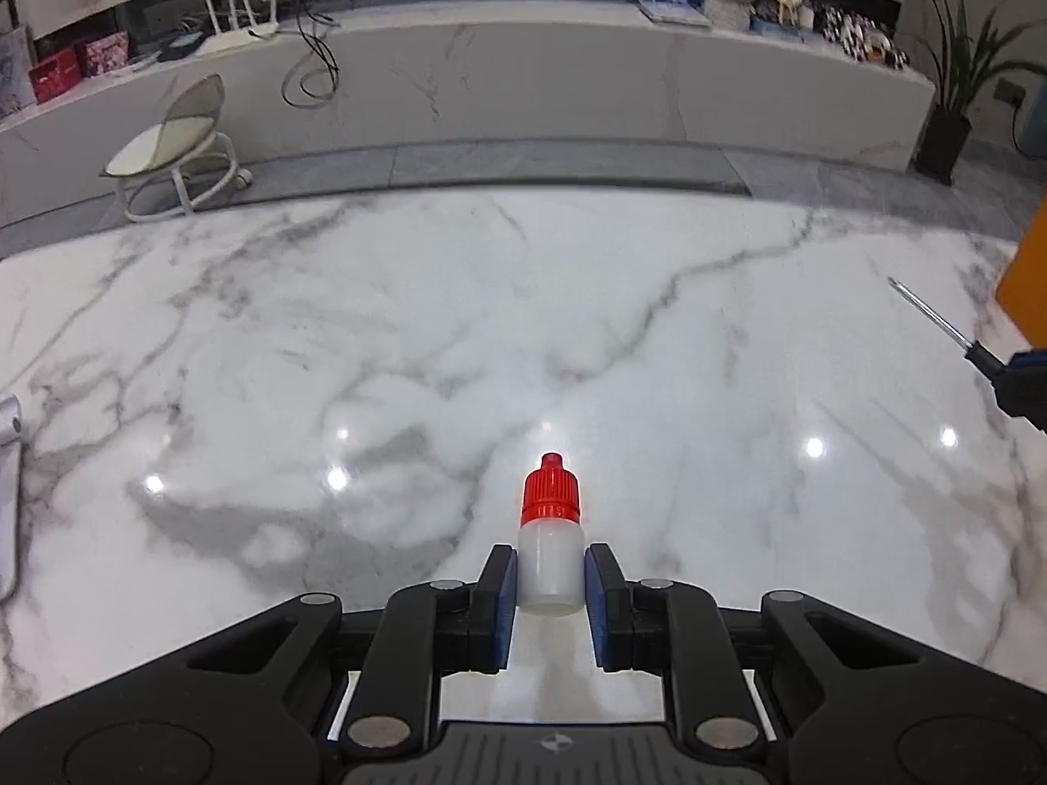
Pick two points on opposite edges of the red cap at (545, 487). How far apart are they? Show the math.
Actual size ≈ 1.5 cm
Opposite edges: (525, 489), (577, 486)
Size in pixels = √((577 - 525)² + (489 - 486)²) = 52 px
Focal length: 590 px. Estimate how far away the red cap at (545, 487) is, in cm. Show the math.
Distance from the camera = focal length × actual size / size in pixels = 590 × 1.5 / 52 = 17.0 cm
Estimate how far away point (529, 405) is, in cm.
27.0
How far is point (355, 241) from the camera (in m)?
0.34
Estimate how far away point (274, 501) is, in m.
0.23
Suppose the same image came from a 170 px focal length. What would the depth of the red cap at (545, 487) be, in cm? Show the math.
Distance from the camera = focal length × actual size / size in pixels = 170 × 1.5 / 52 = 4.9 cm
